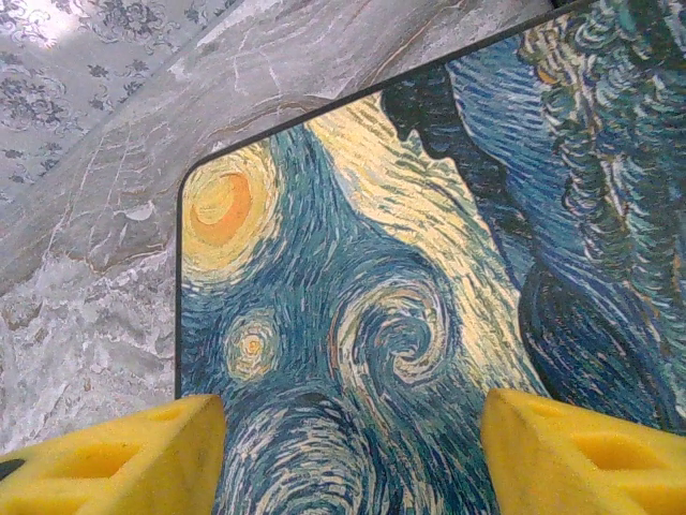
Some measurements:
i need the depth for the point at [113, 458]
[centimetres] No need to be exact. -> 7 centimetres
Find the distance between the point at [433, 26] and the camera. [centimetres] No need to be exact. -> 21 centimetres
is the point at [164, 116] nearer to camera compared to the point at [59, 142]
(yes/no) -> yes
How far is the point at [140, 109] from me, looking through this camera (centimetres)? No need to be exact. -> 31 centimetres
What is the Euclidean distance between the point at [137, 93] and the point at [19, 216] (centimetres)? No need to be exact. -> 15 centimetres
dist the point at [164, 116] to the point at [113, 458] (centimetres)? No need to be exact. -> 28 centimetres
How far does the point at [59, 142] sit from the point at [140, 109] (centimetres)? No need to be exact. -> 10 centimetres
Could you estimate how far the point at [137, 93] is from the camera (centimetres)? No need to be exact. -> 32 centimetres
